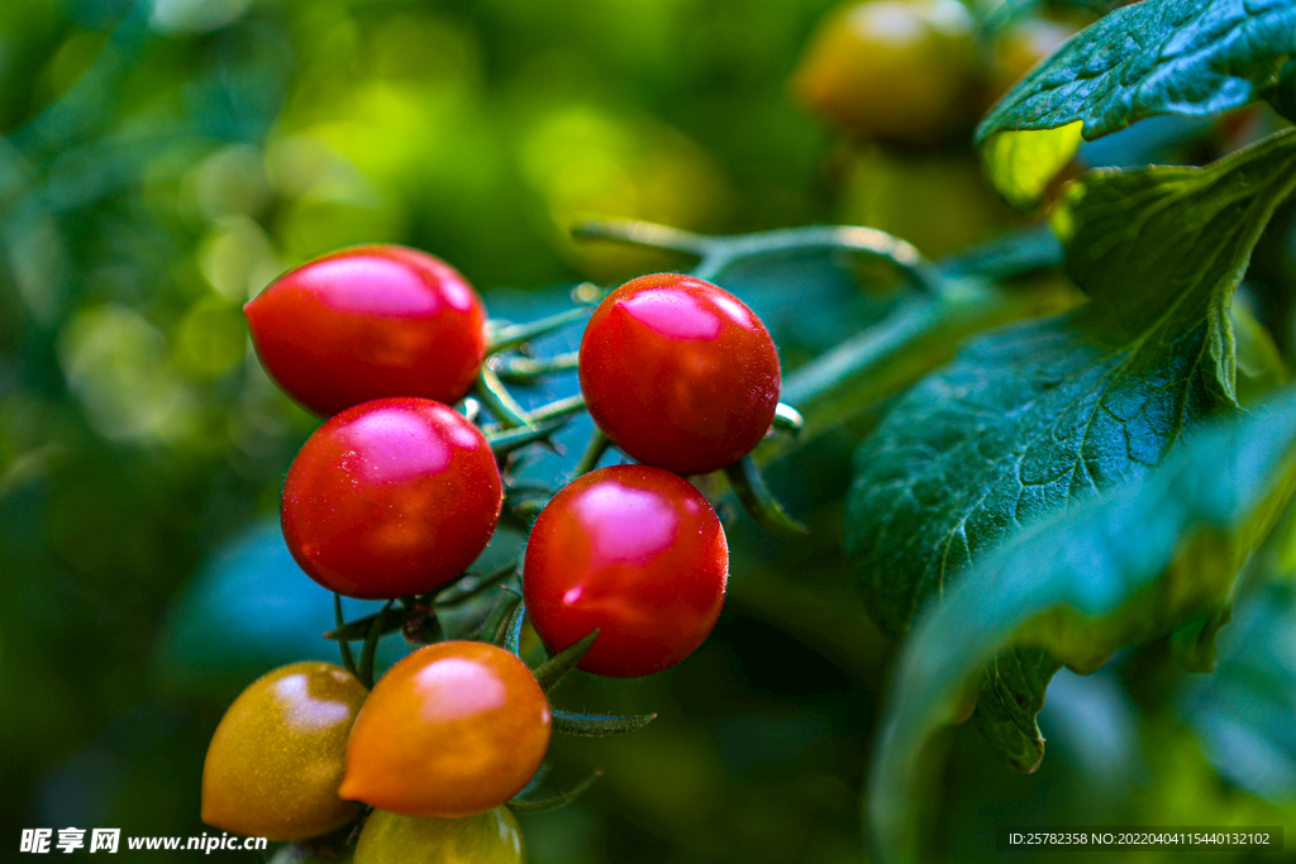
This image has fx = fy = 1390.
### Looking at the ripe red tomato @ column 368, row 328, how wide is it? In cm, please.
2

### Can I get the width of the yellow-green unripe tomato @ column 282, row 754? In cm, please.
2

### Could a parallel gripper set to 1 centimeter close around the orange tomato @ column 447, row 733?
No

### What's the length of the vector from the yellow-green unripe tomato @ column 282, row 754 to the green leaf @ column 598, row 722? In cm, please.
4

